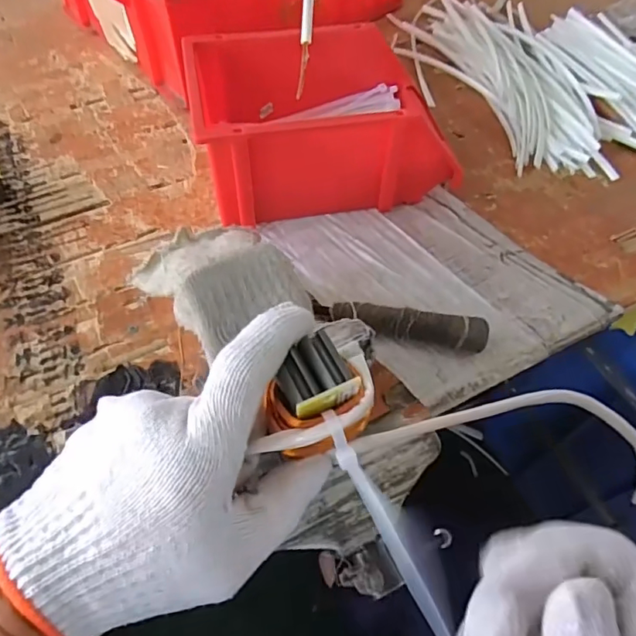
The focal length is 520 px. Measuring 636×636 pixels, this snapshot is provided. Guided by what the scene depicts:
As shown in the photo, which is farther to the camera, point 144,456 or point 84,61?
point 84,61

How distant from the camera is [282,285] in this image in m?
0.339

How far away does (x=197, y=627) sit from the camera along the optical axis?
3.248ft

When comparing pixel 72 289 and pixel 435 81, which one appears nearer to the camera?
pixel 72 289

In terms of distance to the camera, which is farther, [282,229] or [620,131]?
[620,131]

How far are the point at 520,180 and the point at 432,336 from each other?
25.5 cm

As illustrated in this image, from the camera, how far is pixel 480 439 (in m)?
1.249

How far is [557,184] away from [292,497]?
498 mm

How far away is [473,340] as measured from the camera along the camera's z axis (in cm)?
42.7

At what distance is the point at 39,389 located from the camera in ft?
1.366

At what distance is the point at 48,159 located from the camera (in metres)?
0.566

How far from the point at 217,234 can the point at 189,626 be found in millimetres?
886

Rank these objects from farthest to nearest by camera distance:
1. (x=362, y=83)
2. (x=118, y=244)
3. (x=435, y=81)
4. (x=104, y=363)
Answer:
(x=435, y=81) → (x=362, y=83) → (x=118, y=244) → (x=104, y=363)

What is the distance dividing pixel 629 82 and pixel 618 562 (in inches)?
25.56

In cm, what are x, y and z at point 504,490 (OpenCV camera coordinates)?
(42.9, 39.5, 119.5)

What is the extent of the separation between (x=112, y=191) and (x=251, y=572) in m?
0.440

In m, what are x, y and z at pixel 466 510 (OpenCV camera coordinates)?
(0.336, 0.436, 1.182)

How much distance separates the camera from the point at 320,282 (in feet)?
1.581

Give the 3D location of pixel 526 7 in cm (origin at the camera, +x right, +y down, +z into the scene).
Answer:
(30.0, -44.7, 74.9)

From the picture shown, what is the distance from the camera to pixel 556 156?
59.2 centimetres

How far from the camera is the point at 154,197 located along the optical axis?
1.774ft

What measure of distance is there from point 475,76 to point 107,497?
67.3 cm

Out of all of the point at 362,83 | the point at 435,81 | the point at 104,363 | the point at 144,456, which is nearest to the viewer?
the point at 144,456
